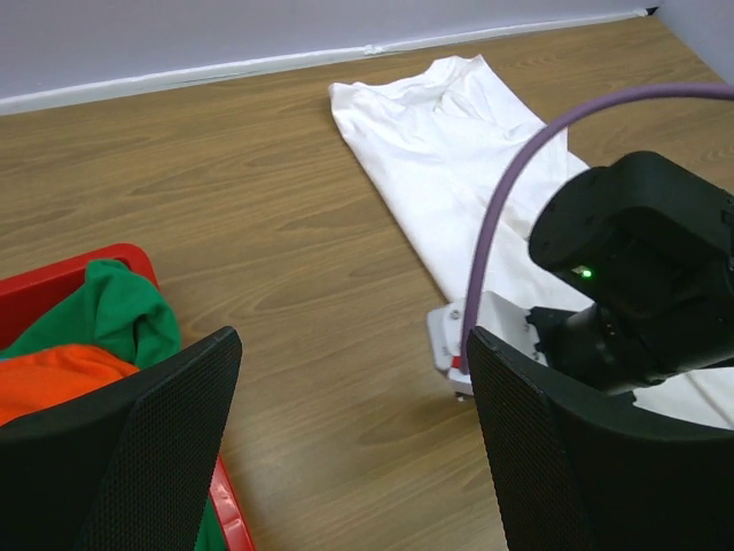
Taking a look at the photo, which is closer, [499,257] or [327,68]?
[499,257]

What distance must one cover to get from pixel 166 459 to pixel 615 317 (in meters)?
0.229

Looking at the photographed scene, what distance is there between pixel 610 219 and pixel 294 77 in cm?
48.9

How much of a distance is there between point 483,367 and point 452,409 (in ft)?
0.903

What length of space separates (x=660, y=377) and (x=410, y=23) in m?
0.571

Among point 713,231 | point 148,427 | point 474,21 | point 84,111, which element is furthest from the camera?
point 474,21

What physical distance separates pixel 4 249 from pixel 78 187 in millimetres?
88

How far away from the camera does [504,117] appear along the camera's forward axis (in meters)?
0.581

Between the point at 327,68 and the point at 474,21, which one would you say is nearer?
the point at 327,68

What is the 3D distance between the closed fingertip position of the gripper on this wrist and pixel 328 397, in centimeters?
24.8

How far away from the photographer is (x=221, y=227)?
0.449 meters

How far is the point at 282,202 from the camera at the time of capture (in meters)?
0.473

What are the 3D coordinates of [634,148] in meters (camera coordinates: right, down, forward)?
(0.352, -0.176, 0.591)

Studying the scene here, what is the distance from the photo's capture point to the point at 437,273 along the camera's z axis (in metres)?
0.445

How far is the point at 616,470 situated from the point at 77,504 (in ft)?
0.262

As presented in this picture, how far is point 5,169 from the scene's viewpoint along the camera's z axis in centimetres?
44.9

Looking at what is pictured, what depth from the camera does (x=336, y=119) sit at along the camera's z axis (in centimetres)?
52.6

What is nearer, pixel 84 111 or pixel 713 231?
pixel 713 231

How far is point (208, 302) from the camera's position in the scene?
1.342ft

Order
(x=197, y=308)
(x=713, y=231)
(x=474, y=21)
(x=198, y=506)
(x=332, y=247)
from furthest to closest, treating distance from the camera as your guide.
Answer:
1. (x=474, y=21)
2. (x=332, y=247)
3. (x=197, y=308)
4. (x=713, y=231)
5. (x=198, y=506)

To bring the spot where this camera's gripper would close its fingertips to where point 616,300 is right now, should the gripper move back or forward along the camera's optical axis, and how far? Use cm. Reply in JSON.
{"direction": "forward", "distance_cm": 6.3}

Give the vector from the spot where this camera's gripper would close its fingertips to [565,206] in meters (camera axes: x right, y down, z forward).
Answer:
(0.104, -0.056, 0.073)

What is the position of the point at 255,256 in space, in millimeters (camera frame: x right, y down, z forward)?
(-112, -24, 438)

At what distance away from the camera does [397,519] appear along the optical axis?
0.345 metres

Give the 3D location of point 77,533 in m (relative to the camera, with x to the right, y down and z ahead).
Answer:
(-0.046, 0.040, 0.070)

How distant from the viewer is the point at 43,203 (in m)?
0.436

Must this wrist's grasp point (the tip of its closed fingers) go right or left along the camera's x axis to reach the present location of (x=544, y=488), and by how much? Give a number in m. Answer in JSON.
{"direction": "right", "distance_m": 0.040}
